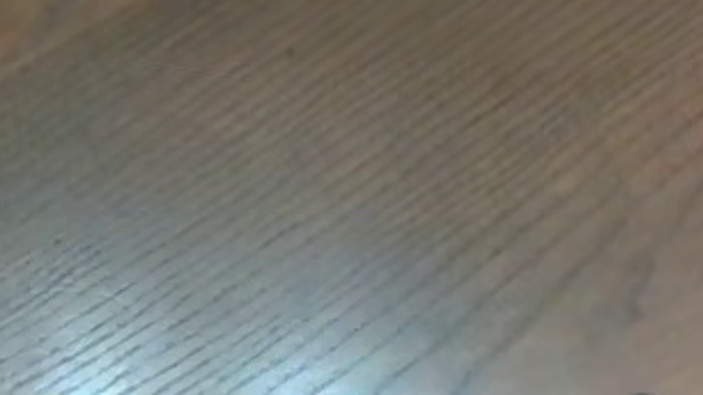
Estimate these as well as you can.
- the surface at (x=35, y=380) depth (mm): 235
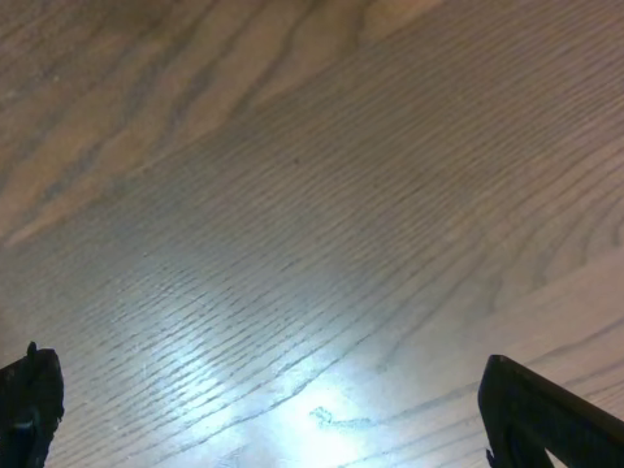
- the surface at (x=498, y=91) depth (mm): 240
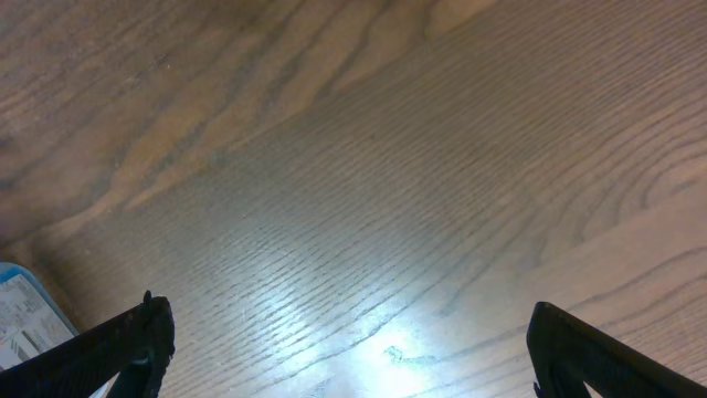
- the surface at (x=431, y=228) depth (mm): 244
